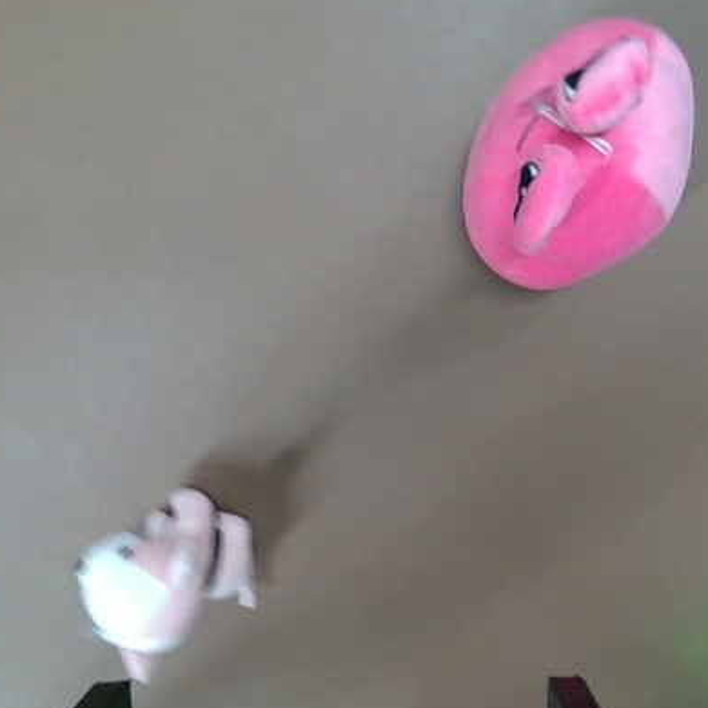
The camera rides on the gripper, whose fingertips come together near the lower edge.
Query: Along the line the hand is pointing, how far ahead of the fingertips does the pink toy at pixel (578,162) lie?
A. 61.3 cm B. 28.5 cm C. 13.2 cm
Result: B
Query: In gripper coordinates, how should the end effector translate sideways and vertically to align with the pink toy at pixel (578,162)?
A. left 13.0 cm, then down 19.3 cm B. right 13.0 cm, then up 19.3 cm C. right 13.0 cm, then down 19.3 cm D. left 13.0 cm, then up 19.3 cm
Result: B
